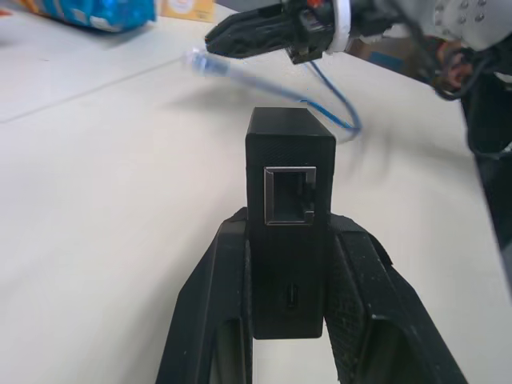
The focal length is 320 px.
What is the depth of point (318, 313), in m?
0.081
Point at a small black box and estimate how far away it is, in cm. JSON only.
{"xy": [290, 159], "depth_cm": 7.5}
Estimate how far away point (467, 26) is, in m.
0.253
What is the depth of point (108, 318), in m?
0.149
